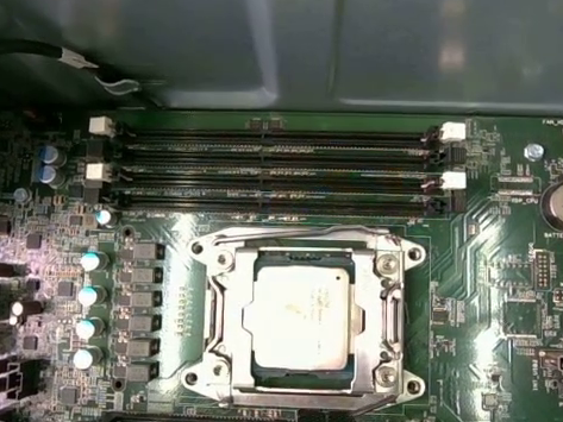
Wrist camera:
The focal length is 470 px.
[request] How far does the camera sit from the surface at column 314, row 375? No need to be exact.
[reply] Around 19 cm.
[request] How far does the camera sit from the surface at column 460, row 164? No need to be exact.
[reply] Around 19 cm.
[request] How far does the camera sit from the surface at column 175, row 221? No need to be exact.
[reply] Around 21 cm.
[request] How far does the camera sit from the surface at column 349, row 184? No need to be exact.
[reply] Around 20 cm.
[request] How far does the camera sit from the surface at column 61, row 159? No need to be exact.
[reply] Around 21 cm.
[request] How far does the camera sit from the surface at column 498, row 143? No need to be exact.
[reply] Around 21 cm.
